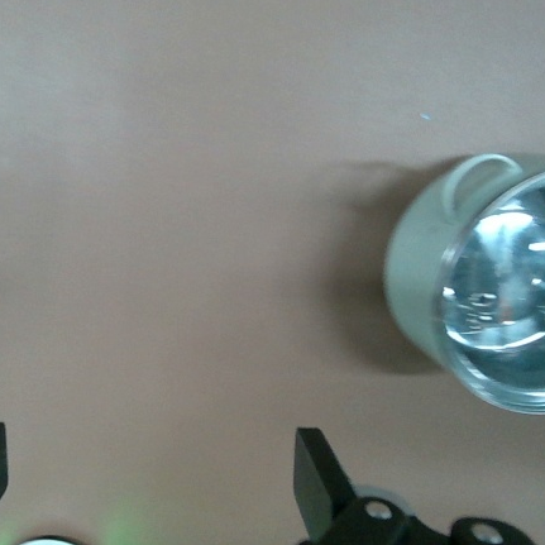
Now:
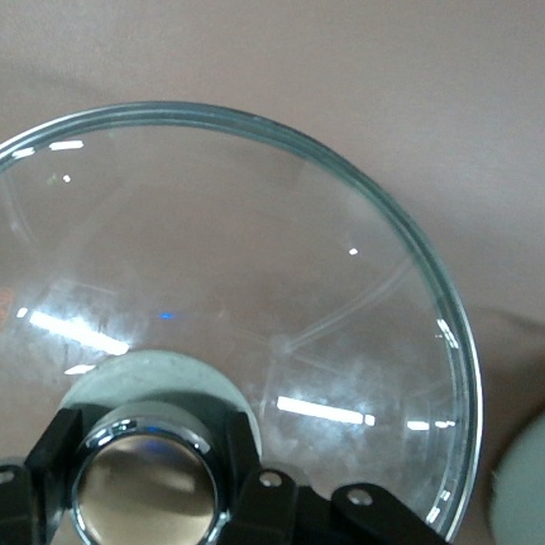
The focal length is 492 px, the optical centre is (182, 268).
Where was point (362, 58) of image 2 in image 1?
[179, 15]
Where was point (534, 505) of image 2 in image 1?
[403, 270]
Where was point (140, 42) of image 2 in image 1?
[41, 52]
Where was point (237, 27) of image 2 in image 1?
[95, 23]
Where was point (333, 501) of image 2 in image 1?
on the gripper
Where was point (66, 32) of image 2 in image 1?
out of view
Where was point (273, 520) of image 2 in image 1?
on the gripper
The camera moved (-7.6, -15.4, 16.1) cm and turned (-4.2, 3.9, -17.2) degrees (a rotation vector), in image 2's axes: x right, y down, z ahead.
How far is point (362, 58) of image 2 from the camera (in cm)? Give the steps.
Same point in image 1: (179, 15)
Lens distortion: small
Corrected for the turn = (179, 15) rotated by (4.2, -3.9, 17.2) degrees = (229, -25)
Disparity in x = 229 - 362 = -133 px
Pixels from centre = 229 - 182 = 47 px
Depth = (focal length * move right - pixels from centre * move ahead) / disparity = (492 * (-7.6) - 47 * 16.1) / (-133) = (-3739.2 - 756.7) / (-133) = -4495.9 / (-133) = 33.8 cm
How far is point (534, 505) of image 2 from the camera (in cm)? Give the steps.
Same point in image 1: (403, 270)
Lens distortion: small
Corrected for the turn = (403, 270) rotated by (4.2, -3.9, 17.2) degrees = (359, 293)
Disparity in y = 293 - 505 = -212 px
Pixels from centre = 293 - 268 = 25 px
Depth = (focal length * move down - pixels from centre * move ahead) / disparity = (492 * (-15.4) - 25 * 16.1) / (-212) = (-7576.8 - 402.5) / (-212) = -7979.3 / (-212) = 37.6 cm
